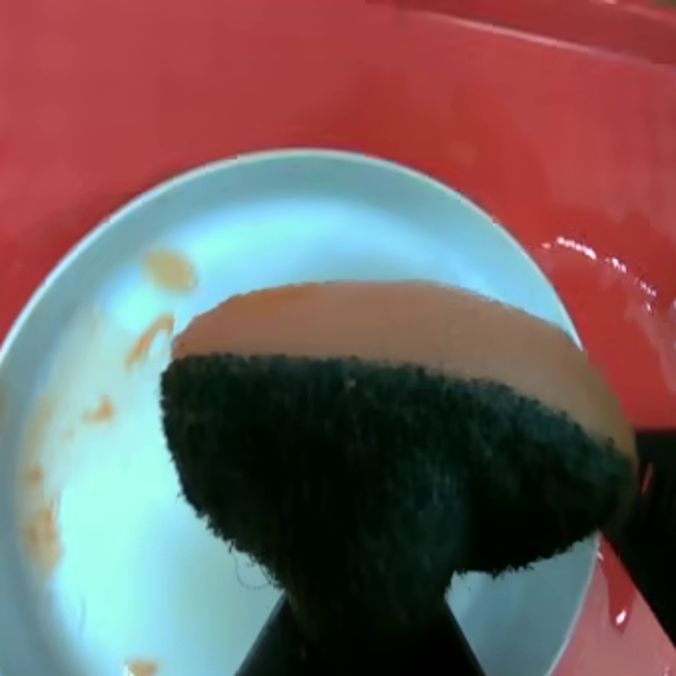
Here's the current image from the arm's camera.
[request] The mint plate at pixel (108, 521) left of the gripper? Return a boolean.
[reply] true
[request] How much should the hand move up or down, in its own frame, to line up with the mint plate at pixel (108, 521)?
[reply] down 3.9 centimetres
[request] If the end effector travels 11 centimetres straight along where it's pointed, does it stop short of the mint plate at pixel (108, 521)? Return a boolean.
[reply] false
